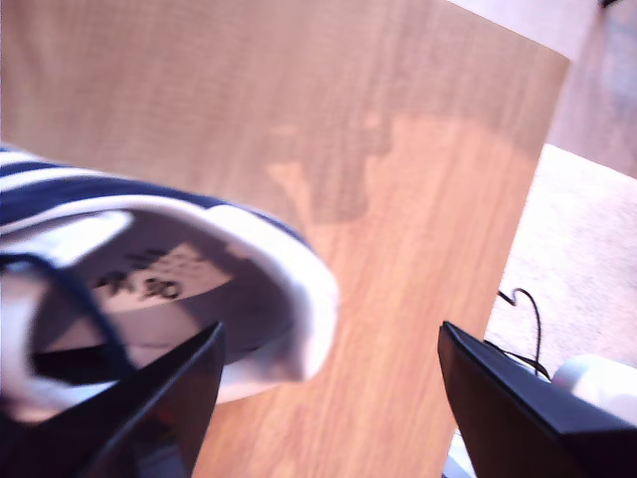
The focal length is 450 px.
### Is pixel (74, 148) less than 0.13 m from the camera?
no

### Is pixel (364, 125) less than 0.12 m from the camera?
no

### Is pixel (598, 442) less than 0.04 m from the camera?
no

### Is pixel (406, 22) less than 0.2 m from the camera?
no

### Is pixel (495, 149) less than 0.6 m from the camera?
yes

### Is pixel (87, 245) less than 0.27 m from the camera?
yes

